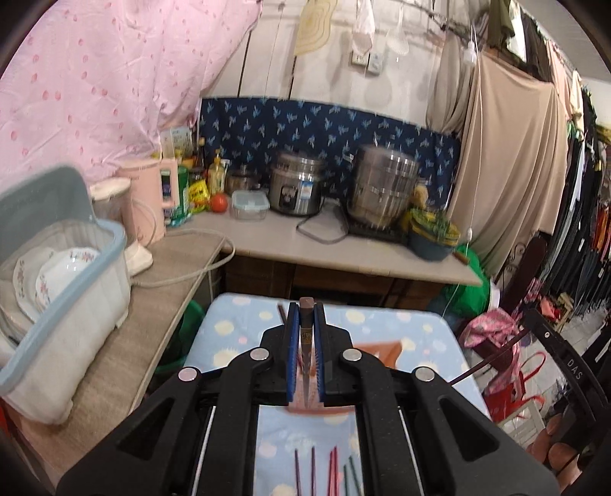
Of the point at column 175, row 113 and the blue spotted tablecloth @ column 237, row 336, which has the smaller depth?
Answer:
the blue spotted tablecloth @ column 237, row 336
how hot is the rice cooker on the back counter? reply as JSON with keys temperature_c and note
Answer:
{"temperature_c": null, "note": "can't tell the temperature from a photo"}
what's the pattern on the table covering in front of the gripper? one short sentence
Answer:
It has pale, roundish spots scattered over a light background.
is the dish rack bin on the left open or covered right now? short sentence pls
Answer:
It's open, with its lid raised and dishes visible inside.
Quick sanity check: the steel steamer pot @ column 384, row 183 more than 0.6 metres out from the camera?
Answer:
yes
